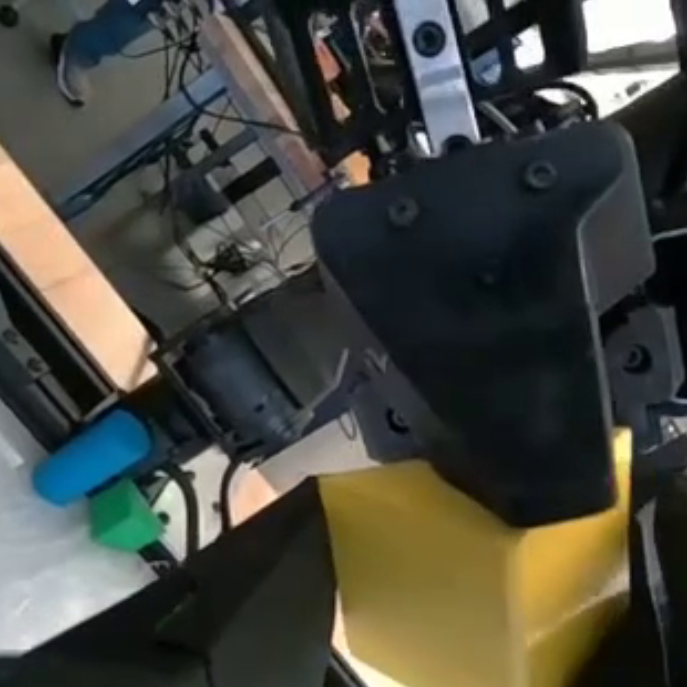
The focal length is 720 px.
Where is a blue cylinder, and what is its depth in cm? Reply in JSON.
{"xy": [103, 450], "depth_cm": 40.5}
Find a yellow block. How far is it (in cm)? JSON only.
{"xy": [482, 601], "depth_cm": 9.1}
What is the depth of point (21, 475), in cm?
39.8
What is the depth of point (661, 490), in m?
0.102
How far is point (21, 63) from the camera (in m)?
2.379
